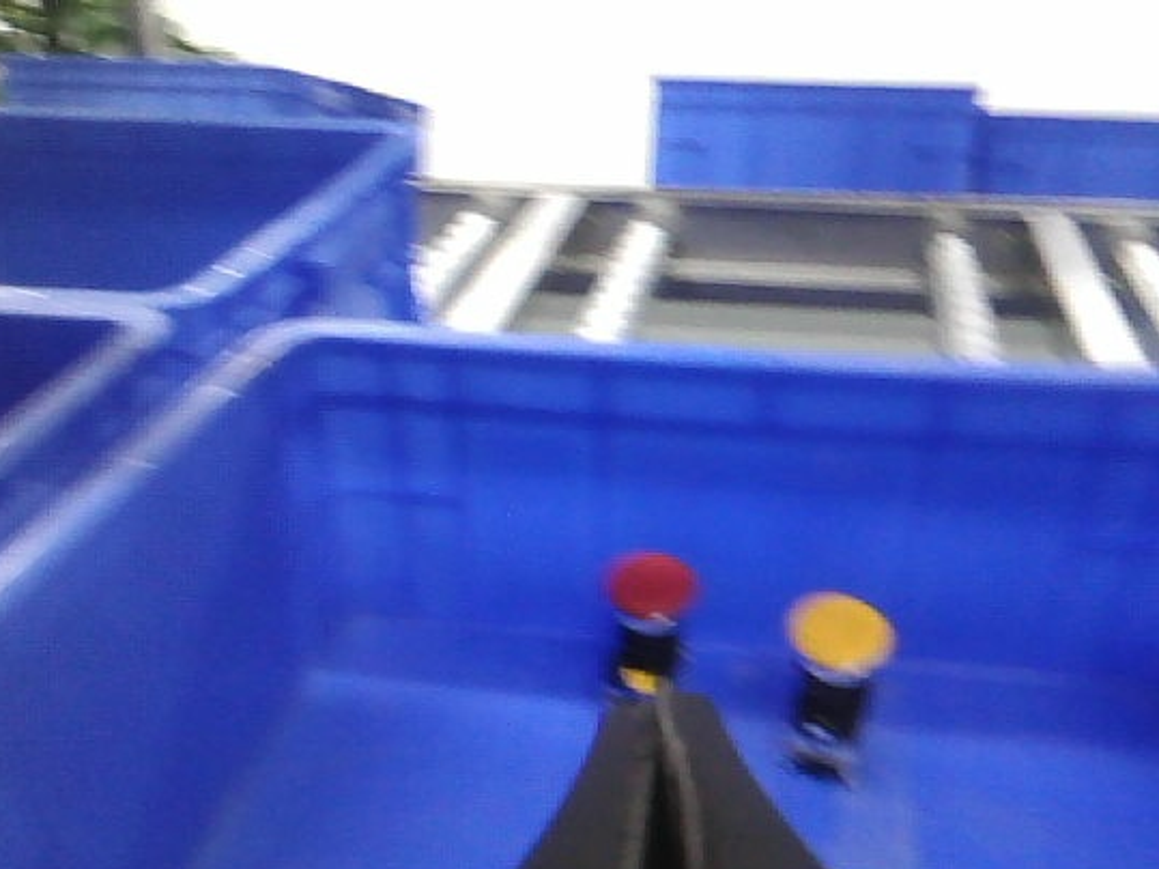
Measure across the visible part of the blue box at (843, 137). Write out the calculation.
Real span ~ 32.2 cm
Edges: (656, 132), (972, 141)
Span in pixels = sqrt((972 - 656)**2 + (141 - 132)**2) = 316 px
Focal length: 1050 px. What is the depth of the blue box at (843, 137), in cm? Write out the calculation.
Depth = focal length * real span / span in pixels = 1050 * 32.2 / 316 = 107.0 cm
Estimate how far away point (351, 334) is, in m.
0.435
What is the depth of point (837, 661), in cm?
39.0
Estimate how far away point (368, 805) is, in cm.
42.1
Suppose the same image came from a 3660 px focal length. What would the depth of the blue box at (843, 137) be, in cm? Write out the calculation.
Depth = focal length * real span / span in pixels = 3660 * 32.2 / 316 = 372.9 cm
